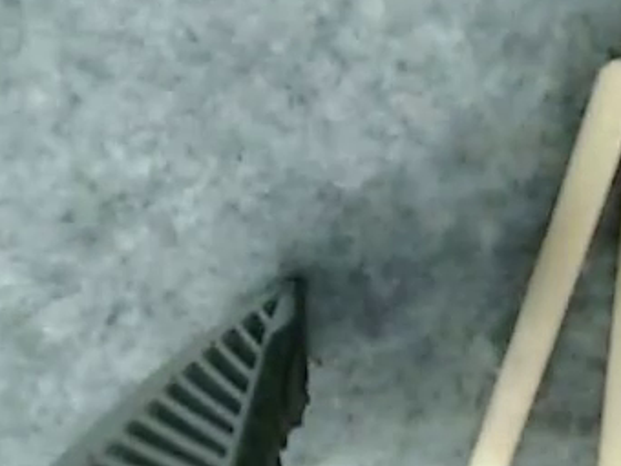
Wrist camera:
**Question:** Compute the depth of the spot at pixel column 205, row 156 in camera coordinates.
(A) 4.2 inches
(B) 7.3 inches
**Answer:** (A)

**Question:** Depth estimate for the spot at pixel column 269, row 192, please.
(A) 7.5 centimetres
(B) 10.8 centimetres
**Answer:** (B)

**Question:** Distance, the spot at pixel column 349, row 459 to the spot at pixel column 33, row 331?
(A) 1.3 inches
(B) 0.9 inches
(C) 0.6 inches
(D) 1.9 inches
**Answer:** (D)

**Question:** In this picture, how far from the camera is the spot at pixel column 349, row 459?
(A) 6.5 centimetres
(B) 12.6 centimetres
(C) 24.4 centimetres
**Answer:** (B)

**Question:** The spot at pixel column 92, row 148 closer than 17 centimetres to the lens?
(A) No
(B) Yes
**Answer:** (B)

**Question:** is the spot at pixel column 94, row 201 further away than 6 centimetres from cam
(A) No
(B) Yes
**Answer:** (B)

